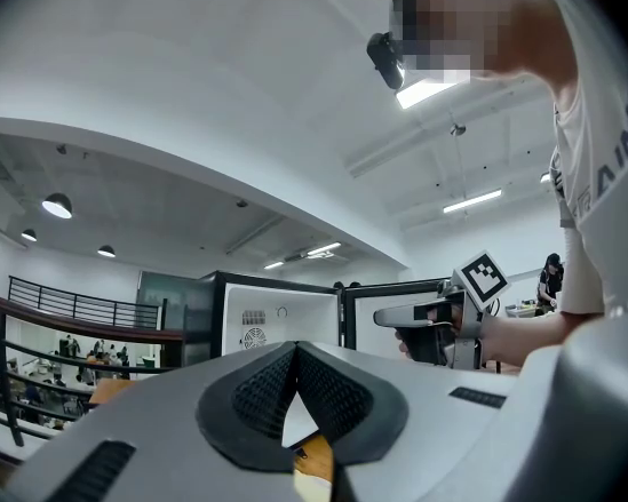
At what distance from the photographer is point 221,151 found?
1.229 metres

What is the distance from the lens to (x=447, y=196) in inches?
135.38

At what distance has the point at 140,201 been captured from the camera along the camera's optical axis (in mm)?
2356

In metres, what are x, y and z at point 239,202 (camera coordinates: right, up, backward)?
(-1.302, 0.864, -2.834)

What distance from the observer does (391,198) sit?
367.4cm

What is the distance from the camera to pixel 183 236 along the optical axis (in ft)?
12.443

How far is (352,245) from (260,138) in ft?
6.659

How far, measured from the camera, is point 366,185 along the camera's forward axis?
3314 millimetres

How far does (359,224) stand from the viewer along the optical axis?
2.780 meters

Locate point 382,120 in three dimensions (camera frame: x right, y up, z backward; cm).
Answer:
(104.8, 192.6, -216.8)

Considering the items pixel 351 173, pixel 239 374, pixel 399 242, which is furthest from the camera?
pixel 399 242

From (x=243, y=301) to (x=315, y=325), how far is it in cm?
26.4

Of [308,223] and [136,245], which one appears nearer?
[308,223]

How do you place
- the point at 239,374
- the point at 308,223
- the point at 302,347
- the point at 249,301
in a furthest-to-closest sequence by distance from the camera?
the point at 308,223, the point at 249,301, the point at 302,347, the point at 239,374

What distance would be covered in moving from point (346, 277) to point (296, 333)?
16.177 feet

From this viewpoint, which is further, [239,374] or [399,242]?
[399,242]

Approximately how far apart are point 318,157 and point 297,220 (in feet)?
3.688

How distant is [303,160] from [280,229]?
87.35 inches

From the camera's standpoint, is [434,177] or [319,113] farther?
[434,177]

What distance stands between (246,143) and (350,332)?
5.887 feet

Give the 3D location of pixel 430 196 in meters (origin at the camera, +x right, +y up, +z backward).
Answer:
(2.677, 1.259, -3.536)

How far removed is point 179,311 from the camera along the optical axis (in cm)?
436.7

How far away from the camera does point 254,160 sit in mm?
1486
